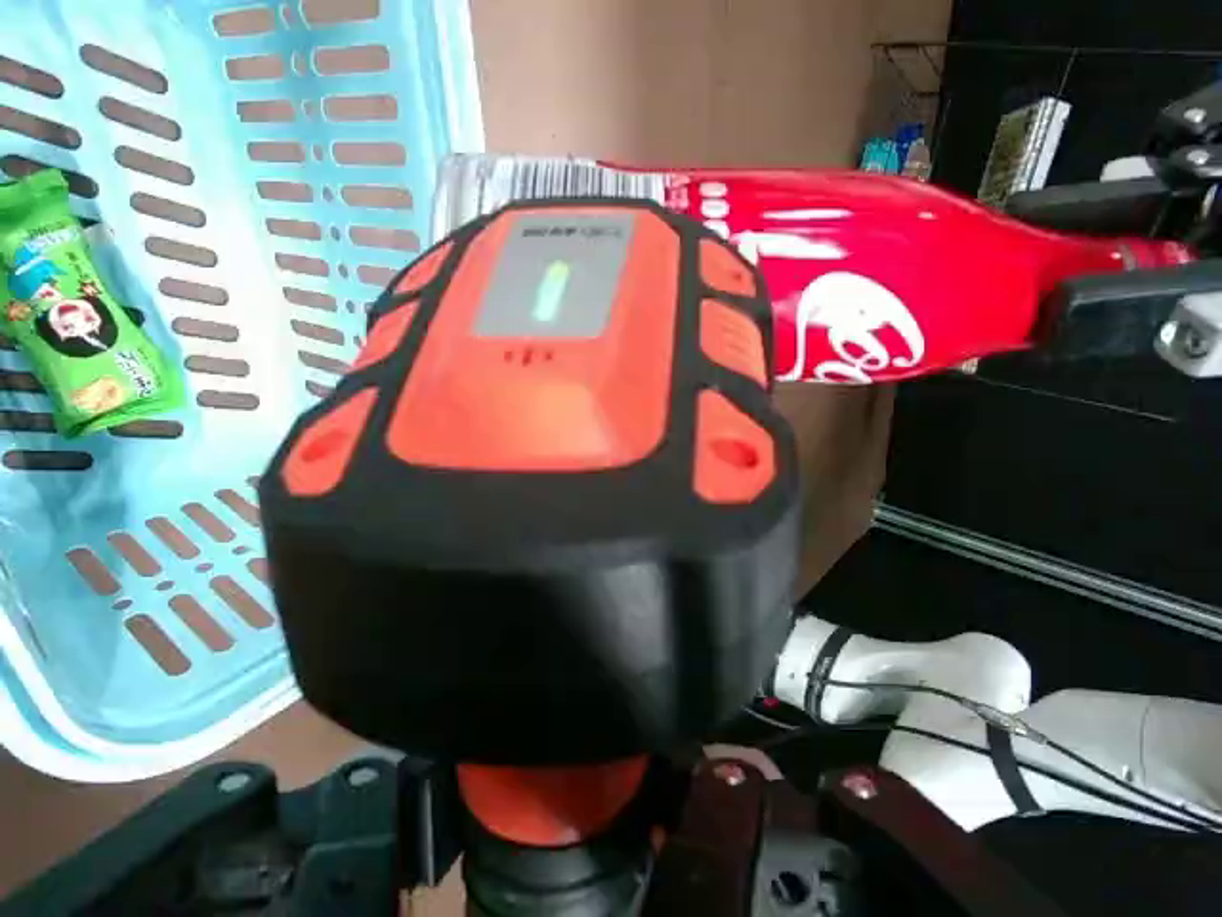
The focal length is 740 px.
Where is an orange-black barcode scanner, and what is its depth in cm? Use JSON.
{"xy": [531, 514], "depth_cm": 7.2}
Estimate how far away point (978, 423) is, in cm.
128.9
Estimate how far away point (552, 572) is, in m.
0.068
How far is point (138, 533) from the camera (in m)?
0.387
